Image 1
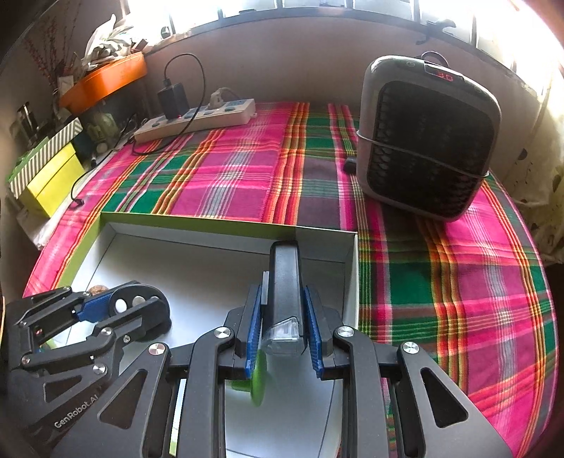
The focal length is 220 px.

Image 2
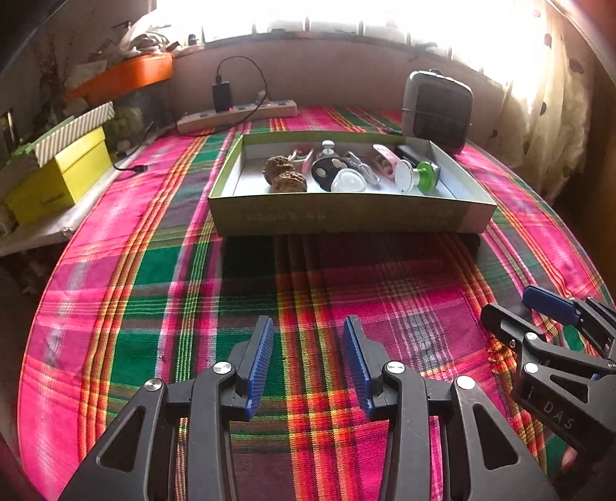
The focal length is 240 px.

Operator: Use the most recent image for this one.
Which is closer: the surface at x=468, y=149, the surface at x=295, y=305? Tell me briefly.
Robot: The surface at x=295, y=305 sits closer.
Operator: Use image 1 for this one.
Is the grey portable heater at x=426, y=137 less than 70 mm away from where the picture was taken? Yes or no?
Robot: no
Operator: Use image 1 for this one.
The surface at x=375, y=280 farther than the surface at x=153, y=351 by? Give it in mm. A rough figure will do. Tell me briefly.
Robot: Around 79 mm deeper.
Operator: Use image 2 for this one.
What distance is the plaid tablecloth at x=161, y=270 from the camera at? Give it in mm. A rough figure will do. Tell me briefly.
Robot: Maybe 154 mm.
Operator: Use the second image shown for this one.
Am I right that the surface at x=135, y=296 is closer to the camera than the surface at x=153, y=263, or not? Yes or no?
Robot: yes
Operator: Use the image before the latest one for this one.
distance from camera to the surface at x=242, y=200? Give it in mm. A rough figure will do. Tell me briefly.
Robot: That's 202 mm.
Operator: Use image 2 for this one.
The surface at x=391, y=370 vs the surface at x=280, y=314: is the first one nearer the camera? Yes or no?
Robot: yes
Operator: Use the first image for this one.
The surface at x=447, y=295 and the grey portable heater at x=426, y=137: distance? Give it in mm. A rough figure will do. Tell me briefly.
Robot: That's roughly 118 mm.
